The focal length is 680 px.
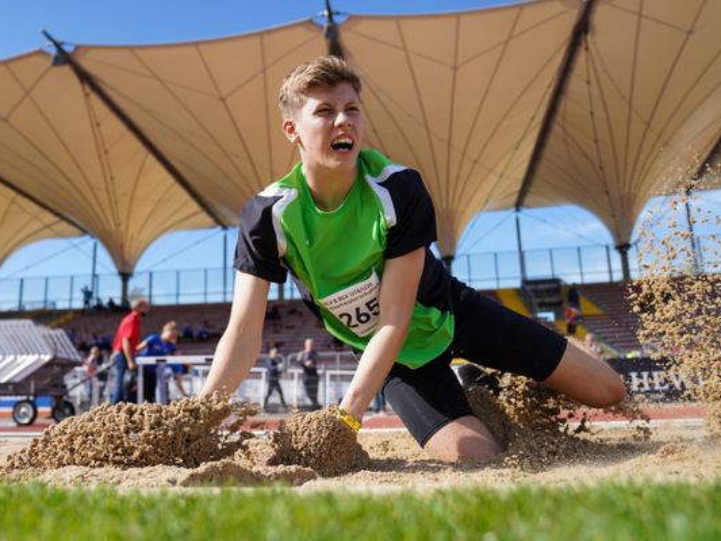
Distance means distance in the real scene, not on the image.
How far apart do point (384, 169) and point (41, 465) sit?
2.04 m

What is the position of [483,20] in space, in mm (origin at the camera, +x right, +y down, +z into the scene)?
(3846, -7796, 21223)

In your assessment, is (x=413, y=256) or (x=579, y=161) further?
(x=579, y=161)

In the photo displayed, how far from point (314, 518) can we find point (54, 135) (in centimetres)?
2989

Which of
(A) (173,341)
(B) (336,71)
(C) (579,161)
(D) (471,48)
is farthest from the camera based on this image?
(C) (579,161)

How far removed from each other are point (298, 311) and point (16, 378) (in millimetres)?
23349

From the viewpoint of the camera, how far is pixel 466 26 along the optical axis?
2151 cm

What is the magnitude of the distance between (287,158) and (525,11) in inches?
499

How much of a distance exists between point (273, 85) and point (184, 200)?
13629 millimetres

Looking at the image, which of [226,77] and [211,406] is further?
[226,77]

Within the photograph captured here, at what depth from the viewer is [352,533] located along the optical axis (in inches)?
51.5

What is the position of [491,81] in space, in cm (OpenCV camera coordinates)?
(463, -665, 2395)

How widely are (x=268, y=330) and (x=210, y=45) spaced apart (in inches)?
539

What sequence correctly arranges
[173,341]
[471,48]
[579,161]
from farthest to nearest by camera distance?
1. [579,161]
2. [471,48]
3. [173,341]

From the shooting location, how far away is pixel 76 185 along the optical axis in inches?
1252

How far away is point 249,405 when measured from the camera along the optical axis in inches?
131

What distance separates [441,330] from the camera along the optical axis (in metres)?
3.65

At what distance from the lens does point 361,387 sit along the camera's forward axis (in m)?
3.00

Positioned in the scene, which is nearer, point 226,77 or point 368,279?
point 368,279

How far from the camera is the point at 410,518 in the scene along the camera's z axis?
144 cm

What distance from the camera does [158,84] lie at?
2413cm

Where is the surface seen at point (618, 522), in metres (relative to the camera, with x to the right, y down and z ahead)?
(0.49, 0.48, 1.28)

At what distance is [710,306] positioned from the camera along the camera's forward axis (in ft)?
13.6
